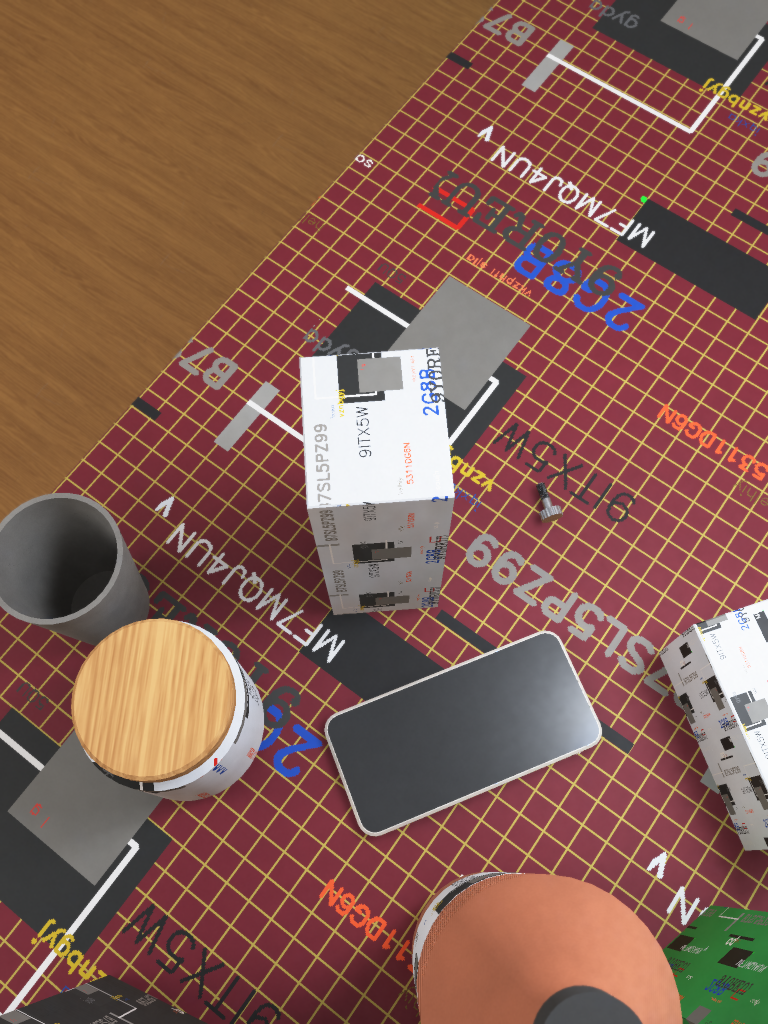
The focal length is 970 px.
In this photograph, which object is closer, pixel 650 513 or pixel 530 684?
pixel 530 684

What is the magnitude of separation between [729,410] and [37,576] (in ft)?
1.507

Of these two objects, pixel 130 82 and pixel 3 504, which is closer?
pixel 3 504

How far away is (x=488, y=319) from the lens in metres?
0.688

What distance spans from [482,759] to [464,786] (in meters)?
0.019

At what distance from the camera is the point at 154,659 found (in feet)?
1.644

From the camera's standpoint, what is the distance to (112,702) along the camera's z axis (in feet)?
1.620

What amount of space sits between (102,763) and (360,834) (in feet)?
0.544

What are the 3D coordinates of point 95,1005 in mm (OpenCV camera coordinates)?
(-140, 239, 473)

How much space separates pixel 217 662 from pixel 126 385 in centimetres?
132.5

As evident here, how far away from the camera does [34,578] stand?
568 mm

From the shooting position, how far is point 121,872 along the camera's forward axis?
0.565 meters

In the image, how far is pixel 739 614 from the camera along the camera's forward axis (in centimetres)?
53.5

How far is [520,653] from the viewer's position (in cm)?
59.8

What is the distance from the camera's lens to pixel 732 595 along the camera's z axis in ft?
2.024

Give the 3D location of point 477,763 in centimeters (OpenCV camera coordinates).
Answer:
(5.5, 14.9, 57.6)

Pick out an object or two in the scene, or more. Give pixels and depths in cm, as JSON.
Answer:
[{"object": "box", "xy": [378, 476], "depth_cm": 43.7}, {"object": "bolt", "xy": [549, 508], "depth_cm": 62.4}]

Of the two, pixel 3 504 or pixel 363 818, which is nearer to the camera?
pixel 363 818
